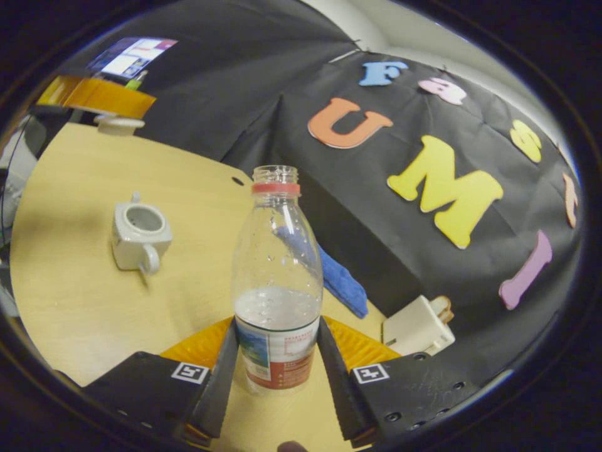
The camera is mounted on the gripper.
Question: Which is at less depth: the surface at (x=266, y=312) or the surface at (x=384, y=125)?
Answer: The surface at (x=266, y=312)

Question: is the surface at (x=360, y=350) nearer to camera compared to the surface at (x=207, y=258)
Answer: Yes

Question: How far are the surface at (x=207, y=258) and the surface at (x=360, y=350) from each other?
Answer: 0.294 m

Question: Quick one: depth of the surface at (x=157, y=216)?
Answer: 0.195 m

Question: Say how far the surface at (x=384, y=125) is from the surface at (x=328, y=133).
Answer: 0.233 m

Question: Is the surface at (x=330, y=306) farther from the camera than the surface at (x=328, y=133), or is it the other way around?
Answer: The surface at (x=328, y=133)

